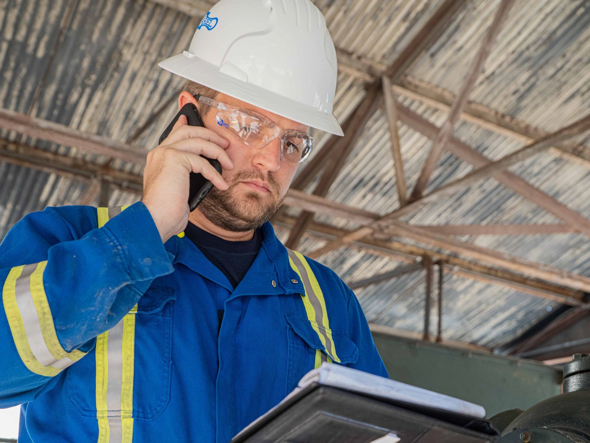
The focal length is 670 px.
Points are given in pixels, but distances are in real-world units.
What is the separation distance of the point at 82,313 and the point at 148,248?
189 mm

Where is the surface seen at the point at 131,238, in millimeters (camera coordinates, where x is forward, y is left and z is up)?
(1392, 339, -36)

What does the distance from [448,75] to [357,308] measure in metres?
5.48

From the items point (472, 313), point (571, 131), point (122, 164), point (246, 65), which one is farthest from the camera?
point (472, 313)

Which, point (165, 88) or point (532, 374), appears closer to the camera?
point (165, 88)

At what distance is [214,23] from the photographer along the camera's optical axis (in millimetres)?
2108

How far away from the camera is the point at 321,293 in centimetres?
212

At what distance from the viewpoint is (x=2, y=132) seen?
7.03 meters

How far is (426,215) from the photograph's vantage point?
913cm

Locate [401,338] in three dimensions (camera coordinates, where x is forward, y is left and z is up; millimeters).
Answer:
(7178, -1136, -1251)

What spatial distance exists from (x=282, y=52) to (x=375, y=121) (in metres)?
5.52

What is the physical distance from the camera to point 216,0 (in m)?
5.86

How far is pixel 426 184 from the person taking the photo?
6.91m

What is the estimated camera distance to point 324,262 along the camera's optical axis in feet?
32.5

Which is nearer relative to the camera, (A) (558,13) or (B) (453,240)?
(A) (558,13)

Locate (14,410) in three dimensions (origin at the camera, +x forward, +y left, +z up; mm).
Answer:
(7746, 3232, -2182)

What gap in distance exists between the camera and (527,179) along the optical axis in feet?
29.2

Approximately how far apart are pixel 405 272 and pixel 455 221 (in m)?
1.23

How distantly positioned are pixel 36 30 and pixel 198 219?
4681 mm

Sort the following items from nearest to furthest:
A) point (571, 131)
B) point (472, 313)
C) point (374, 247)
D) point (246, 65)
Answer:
point (246, 65) → point (571, 131) → point (374, 247) → point (472, 313)

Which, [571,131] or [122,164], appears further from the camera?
[122,164]

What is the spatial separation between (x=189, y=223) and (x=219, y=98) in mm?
384

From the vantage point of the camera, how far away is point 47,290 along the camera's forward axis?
131 centimetres
